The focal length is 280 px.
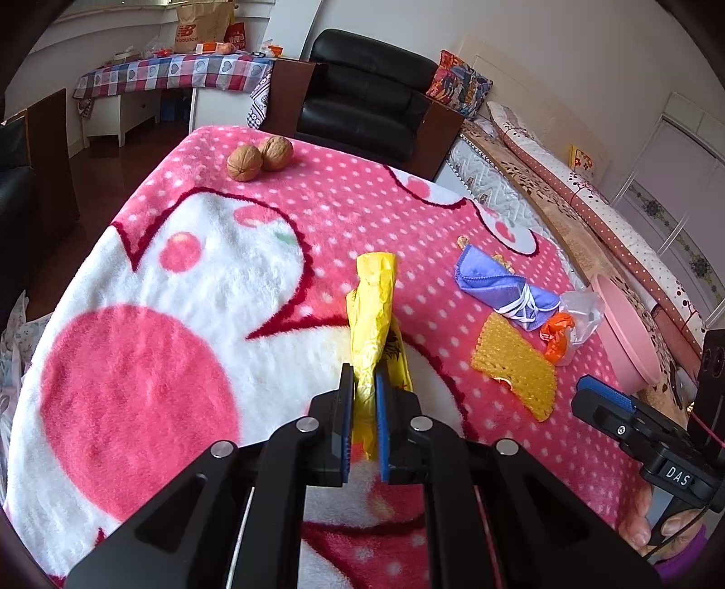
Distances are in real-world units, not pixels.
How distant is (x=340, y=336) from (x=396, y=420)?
0.244ft

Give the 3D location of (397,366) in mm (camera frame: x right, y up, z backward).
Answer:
(15, -31, -123)

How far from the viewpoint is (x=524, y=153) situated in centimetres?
101.4

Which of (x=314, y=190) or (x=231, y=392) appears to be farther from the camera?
(x=314, y=190)

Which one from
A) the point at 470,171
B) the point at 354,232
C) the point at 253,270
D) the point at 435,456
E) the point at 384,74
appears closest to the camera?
the point at 435,456

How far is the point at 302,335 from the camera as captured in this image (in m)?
0.14

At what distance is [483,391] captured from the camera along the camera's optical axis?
0.16m

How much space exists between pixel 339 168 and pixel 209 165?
5.23 inches

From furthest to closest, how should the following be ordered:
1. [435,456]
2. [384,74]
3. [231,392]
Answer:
1. [384,74]
2. [231,392]
3. [435,456]

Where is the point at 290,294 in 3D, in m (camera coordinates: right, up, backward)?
(-0.042, 0.002, -0.157)

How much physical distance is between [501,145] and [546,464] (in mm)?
1412

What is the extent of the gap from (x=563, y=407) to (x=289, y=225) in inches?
10.31

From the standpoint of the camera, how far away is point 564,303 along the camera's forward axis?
19.3cm

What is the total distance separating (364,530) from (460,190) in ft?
4.08

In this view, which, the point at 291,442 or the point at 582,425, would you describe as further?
the point at 582,425

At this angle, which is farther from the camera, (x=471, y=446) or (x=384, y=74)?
(x=384, y=74)

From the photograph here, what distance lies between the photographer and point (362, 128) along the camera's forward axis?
3.597ft

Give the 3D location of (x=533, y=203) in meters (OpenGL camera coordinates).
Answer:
(0.503, 0.282, -0.683)

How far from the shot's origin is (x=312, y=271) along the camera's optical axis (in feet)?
0.57

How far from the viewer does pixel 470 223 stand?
30.9 centimetres

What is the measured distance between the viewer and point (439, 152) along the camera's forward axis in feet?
3.92

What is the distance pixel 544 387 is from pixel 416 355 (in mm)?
105

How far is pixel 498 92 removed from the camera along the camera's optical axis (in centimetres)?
132.4
